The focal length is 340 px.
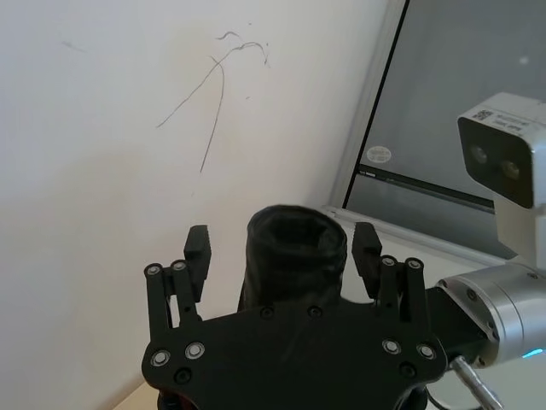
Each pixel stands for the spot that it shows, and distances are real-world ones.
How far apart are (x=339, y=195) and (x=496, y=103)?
0.848 m

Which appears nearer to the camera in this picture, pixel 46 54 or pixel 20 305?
pixel 46 54

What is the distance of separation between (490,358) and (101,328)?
0.296 m

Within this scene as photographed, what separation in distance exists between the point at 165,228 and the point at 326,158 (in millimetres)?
540

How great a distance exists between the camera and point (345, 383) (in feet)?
0.322

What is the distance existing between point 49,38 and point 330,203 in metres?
0.884

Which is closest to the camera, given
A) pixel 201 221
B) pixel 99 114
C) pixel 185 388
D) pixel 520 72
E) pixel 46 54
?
pixel 185 388

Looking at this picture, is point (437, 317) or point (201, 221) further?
point (201, 221)

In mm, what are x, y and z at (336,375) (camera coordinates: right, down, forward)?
(19, 50, 99)

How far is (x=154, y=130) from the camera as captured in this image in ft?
0.872

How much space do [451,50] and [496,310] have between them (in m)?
0.900

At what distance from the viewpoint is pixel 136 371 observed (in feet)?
1.216

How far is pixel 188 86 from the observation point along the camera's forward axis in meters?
0.282

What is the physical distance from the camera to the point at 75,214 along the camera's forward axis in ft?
0.761

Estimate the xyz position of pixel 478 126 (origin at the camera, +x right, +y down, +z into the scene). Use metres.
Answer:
(0.096, -0.037, 0.155)

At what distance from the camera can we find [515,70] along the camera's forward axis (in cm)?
83.4

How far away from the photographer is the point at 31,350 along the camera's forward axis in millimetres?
236

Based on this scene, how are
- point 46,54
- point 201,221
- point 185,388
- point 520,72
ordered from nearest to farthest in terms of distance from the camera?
point 185,388, point 46,54, point 201,221, point 520,72

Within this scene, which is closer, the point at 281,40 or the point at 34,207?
the point at 34,207

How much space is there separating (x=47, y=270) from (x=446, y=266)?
2.711ft

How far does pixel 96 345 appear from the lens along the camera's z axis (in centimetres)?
29.8

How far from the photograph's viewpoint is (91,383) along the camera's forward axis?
30.8 cm

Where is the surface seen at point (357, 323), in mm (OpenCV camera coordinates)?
(30, 40, 116)
